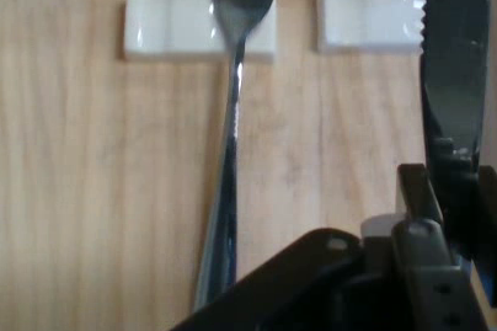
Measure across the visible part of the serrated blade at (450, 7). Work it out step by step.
True span ≈ 1.4 cm
Opposite edges: (425, 6), (489, 9)
Span in pixels = √((489 − 425)² + (9 − 6)²) = 64 px
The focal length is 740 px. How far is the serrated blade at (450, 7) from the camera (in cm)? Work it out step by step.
Distance = focal length × true span / span in pixels = 740 × 1.4 / 64 = 16.2 cm
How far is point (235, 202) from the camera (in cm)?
35.2
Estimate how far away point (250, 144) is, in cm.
36.1
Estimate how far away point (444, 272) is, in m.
0.119
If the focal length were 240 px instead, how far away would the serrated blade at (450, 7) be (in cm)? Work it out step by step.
Distance = focal length × true span / span in pixels = 240 × 1.4 / 64 = 5.2 cm
